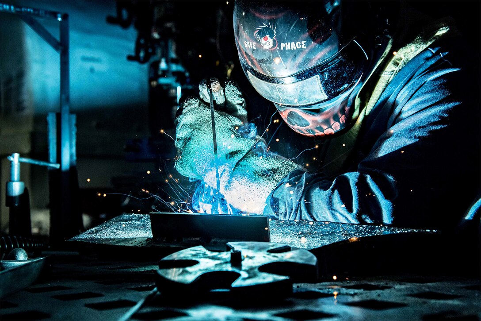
1. Figure out whether the helmet visor or the metal pipe at pixel [24, 160] is nearer the camera.
the helmet visor
2. What's the biggest dimension of the metal workpiece at pixel [277, 230]?
53.5 cm
3. How far should the jaws open to grab the welding rod?
0.3 cm
4. Which is farther from the spot the photo was taken from, the metal clover-shaped object or the welding glove at pixel [230, 147]?
the welding glove
5. What's the distance from my viewpoint to the welding rod?
113.2 cm
6. how wide the welding glove at pixel [230, 147] is?
13.7 cm
7. What's the camera's distance to the metal workpiece at pixel [277, 230]?
100.2 cm
